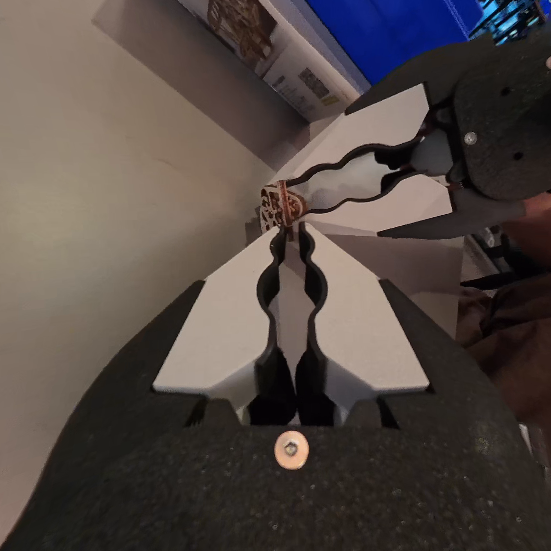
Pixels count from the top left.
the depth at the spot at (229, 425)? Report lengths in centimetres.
5.9 centimetres
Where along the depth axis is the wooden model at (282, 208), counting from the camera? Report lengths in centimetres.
14.6 centimetres
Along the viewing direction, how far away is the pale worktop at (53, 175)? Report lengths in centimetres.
13.6 centimetres
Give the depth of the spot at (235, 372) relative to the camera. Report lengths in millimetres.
69 millimetres
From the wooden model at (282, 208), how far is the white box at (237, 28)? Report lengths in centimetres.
13.6 centimetres
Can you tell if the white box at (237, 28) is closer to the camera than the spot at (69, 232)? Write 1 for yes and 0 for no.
0
